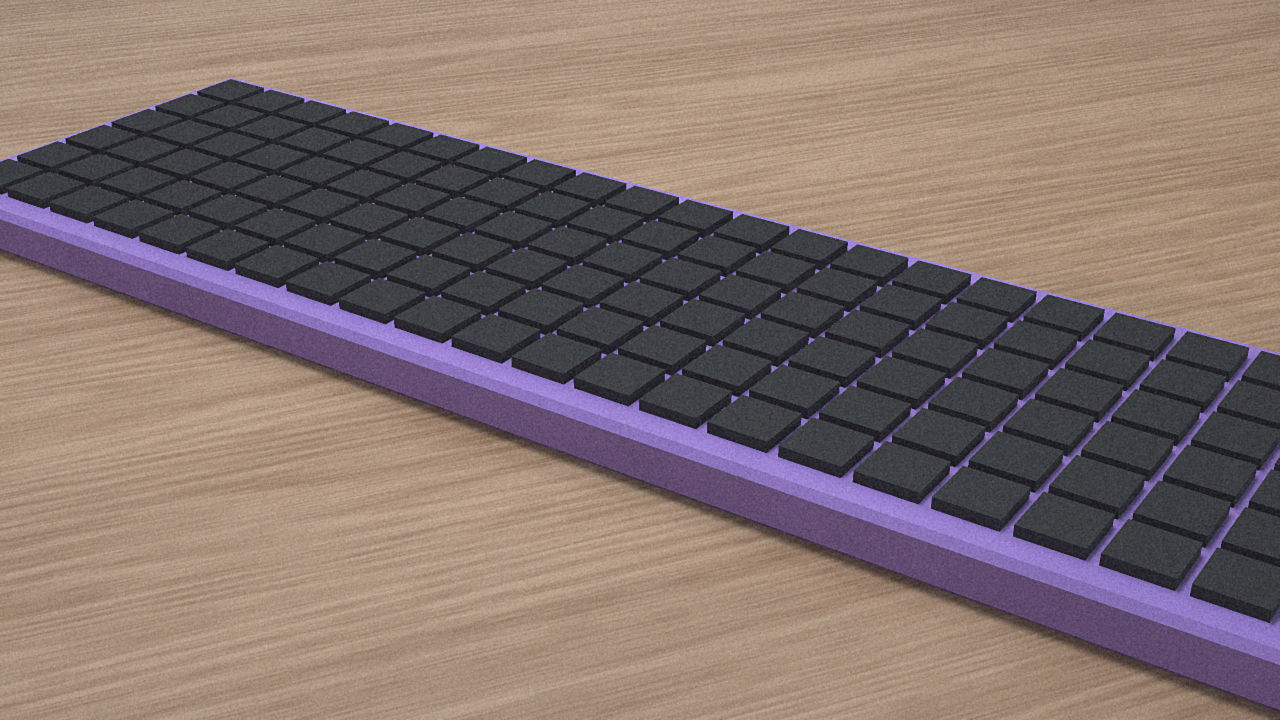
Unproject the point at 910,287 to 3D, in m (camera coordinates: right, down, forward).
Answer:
(0.073, -0.020, 0.477)

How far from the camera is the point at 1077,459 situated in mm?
396

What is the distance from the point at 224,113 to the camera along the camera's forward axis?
0.589 meters

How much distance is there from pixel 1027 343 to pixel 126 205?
0.262 meters

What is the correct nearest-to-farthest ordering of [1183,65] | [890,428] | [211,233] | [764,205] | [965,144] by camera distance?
[890,428] < [211,233] < [764,205] < [965,144] < [1183,65]

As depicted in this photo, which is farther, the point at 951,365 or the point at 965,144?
the point at 965,144

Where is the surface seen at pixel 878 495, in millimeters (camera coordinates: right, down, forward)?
(52, 30, 387)

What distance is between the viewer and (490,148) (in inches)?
22.19

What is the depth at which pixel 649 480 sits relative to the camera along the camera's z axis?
16.26 inches

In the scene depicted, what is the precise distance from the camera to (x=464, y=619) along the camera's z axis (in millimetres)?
368

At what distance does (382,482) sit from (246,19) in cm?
38.3

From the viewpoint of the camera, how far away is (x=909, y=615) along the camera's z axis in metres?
0.371

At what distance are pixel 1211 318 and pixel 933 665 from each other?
0.191m

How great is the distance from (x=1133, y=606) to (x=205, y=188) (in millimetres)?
307

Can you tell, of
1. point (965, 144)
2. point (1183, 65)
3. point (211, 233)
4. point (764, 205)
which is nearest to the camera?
point (211, 233)

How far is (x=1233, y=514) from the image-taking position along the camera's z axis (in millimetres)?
382

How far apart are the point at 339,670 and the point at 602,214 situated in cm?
20.1

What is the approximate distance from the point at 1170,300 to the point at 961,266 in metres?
0.061

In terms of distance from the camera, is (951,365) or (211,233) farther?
(211,233)

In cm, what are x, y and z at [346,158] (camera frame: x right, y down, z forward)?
(-9.2, -6.3, 55.4)

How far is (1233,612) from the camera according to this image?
0.350 metres

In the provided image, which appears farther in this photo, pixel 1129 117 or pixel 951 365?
pixel 1129 117

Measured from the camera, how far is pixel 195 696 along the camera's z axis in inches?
13.57
